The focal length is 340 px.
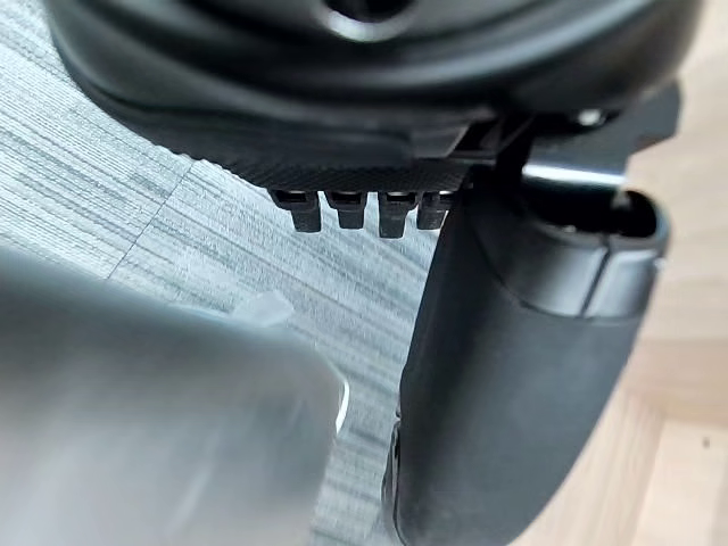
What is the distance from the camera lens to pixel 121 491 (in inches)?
3.06

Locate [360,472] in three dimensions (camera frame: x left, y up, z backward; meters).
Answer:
(0.031, -0.292, -0.541)

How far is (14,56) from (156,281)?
1.094 ft

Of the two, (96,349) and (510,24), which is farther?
(96,349)

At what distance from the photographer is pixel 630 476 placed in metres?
0.606

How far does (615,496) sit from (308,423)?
72.0 centimetres

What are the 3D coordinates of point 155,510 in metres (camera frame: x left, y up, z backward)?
(0.054, -0.053, -0.081)

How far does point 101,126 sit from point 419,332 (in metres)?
0.573

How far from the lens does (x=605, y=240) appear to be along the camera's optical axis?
0.042m

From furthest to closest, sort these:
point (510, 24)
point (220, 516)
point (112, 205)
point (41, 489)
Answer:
point (112, 205) > point (220, 516) > point (41, 489) > point (510, 24)

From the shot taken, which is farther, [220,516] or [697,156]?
[697,156]

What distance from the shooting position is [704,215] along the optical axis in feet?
0.935

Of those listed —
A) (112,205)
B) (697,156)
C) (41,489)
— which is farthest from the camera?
(112,205)

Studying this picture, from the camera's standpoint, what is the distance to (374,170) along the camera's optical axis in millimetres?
68

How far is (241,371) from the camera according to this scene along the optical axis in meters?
0.110

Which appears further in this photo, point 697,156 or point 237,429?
point 697,156

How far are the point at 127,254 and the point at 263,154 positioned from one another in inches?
19.59

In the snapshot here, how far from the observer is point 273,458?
0.105 meters

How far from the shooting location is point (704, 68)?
21.3 cm

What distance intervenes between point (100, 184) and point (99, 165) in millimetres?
26

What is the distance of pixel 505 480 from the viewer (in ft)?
0.200

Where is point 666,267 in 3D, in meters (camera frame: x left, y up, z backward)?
(-0.294, 0.022, -0.346)

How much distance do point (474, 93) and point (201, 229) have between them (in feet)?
1.683
